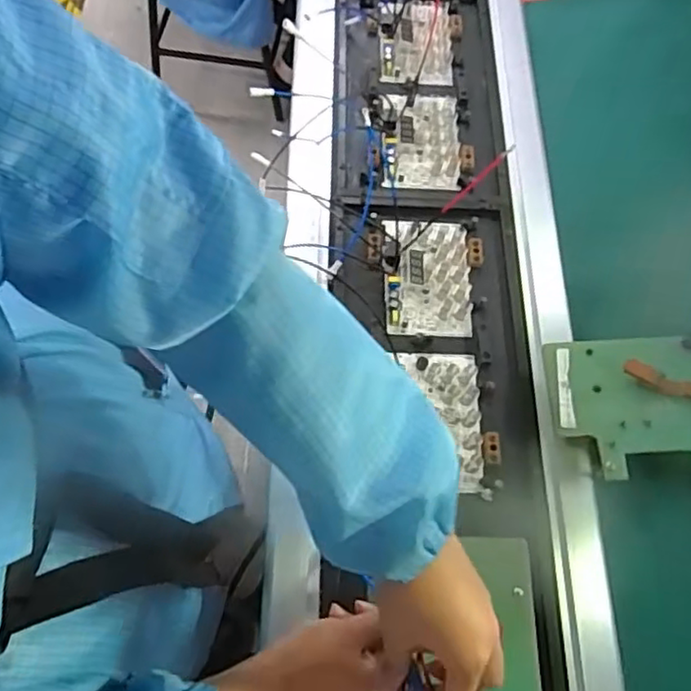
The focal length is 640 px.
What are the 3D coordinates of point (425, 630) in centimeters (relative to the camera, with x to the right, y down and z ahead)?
(5.5, 19.5, 44.7)

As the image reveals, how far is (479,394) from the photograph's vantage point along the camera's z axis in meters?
0.629

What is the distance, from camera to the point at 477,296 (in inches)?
26.40

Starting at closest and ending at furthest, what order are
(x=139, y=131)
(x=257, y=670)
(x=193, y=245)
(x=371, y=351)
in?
1. (x=139, y=131)
2. (x=193, y=245)
3. (x=371, y=351)
4. (x=257, y=670)

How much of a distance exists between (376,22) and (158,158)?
0.657 metres

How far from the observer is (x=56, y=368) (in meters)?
0.402

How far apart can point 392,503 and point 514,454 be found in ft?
0.984

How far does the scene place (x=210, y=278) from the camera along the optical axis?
28.3cm

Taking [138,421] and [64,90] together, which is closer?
[64,90]

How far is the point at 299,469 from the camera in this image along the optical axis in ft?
1.120

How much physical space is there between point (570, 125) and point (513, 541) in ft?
1.859

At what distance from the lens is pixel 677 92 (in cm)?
76.6

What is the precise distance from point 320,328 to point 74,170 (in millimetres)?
149

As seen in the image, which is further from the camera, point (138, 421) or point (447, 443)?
point (138, 421)

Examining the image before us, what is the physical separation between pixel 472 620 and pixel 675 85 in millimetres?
691

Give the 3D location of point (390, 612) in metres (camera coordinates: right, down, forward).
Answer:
(0.032, 0.185, 0.452)

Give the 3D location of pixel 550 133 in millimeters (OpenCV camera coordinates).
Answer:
(278, -287, 854)

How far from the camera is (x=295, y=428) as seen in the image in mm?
318

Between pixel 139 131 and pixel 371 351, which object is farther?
pixel 371 351

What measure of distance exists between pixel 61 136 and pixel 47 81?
1.8 cm

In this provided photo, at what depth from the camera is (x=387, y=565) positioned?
359 millimetres

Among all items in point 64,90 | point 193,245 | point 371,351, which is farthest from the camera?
point 371,351

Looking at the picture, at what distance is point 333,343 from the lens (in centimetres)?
34.1
